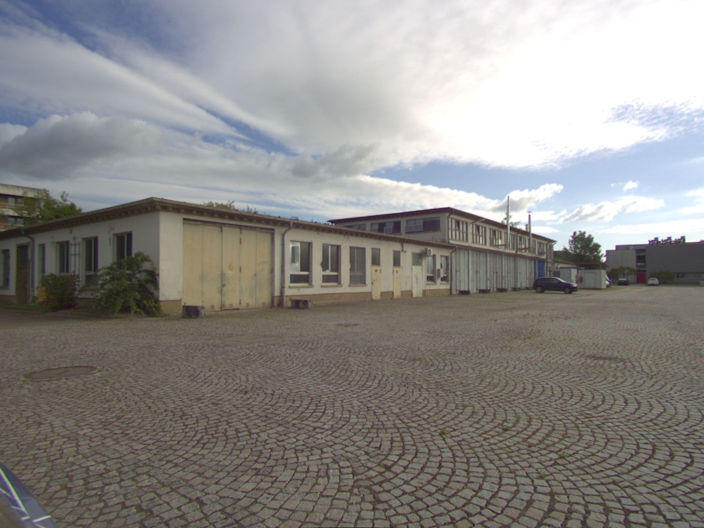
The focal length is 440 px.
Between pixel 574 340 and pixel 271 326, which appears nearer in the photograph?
pixel 574 340

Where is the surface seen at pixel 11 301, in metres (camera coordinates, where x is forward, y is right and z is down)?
(25.77, -19.91, 2.13)

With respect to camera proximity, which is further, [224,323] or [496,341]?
[224,323]

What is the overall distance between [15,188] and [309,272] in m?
69.3

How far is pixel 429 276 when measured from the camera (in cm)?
3443

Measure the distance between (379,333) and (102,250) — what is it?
14.0 metres

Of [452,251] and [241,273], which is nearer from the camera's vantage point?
[241,273]

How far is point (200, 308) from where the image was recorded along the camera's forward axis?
15.6m

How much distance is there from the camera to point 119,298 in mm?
15677

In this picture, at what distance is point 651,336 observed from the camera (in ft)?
34.2

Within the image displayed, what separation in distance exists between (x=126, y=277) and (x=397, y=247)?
18425mm

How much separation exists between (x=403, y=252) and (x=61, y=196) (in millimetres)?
50879

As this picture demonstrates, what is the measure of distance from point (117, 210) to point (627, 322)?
18948 mm

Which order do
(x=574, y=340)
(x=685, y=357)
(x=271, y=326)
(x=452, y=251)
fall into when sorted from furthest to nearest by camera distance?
1. (x=452, y=251)
2. (x=271, y=326)
3. (x=574, y=340)
4. (x=685, y=357)

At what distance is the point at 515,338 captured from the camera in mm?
10385

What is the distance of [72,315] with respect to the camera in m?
17.1

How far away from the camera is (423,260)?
3335cm

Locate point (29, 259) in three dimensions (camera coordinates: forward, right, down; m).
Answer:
(23.87, -17.45, -0.21)

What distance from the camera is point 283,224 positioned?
70.0ft

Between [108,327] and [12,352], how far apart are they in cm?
431

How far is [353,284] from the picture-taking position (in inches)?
1028

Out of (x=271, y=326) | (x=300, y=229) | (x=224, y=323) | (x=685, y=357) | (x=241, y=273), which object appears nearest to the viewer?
(x=685, y=357)

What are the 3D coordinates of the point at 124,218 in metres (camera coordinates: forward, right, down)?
(17.93, -9.26, -1.78)
